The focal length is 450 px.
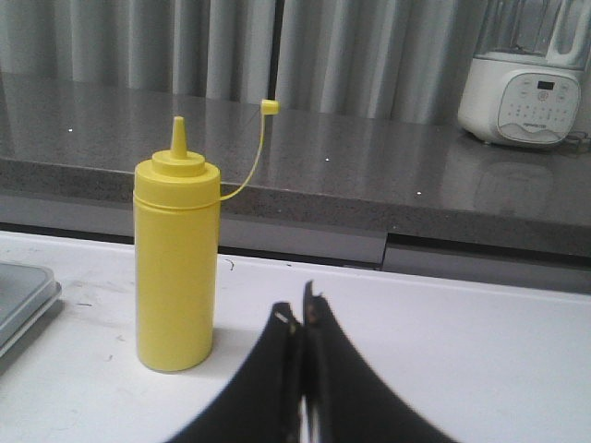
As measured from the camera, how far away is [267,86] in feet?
3.613

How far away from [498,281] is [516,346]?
0.431 feet

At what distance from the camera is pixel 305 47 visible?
42.47 inches

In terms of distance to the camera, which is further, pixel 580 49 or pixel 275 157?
pixel 580 49

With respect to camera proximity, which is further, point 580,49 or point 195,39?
point 195,39

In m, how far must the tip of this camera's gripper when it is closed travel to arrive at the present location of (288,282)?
0.404

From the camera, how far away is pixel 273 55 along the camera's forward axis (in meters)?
1.086

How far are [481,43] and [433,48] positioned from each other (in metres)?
0.106

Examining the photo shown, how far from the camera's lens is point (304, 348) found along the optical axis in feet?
0.299

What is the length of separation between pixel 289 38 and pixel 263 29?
6.3cm

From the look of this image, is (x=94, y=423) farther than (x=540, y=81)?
No

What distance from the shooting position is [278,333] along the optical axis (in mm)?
93

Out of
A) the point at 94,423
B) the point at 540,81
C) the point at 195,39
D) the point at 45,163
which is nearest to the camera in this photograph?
the point at 94,423

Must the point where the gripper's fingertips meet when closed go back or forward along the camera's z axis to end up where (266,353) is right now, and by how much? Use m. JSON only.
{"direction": "back", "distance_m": 0.031}

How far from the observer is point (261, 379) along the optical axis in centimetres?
7.7

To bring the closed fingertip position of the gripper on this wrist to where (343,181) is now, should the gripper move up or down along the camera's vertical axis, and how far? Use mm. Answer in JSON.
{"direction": "up", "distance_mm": 70}

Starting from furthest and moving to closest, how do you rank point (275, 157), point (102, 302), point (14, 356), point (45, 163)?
point (275, 157), point (45, 163), point (102, 302), point (14, 356)

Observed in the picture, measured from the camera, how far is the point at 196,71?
1112 mm

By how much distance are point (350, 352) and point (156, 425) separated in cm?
28.4

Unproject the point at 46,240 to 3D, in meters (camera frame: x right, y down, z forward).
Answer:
(-0.296, 0.036, 0.551)

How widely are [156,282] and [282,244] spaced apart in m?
0.247

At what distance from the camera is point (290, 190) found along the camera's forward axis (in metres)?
0.532

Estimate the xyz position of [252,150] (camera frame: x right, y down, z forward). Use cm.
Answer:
(-6.1, -9.1, 68.7)

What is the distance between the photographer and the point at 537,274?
0.562m

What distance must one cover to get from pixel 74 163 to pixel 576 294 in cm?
62.5

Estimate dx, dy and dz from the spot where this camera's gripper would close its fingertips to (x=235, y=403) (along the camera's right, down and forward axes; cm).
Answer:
(-1.2, -0.2, -4.6)

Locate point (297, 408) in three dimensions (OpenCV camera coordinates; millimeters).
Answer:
(1, 35, 81)
